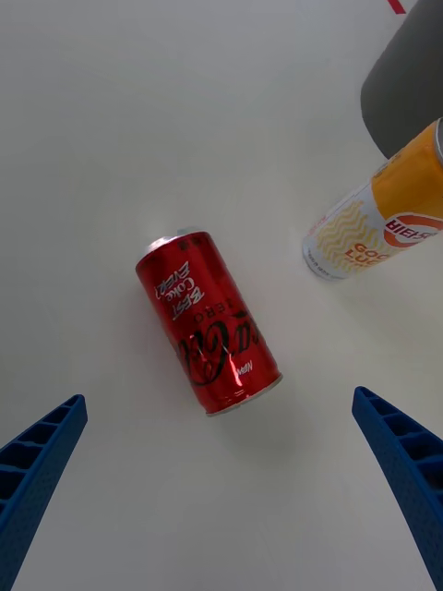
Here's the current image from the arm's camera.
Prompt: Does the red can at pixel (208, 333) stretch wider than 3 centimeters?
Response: yes

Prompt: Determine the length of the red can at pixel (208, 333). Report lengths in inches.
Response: about 4.0 inches

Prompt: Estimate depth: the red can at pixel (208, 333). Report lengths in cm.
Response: about 20.0 centimeters

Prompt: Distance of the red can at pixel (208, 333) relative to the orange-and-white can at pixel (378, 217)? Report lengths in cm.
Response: about 12.1 centimeters

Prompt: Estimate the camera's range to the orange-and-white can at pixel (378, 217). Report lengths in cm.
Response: about 21.1 centimeters

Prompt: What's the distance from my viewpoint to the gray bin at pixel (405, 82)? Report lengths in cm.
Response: about 30.9 centimeters

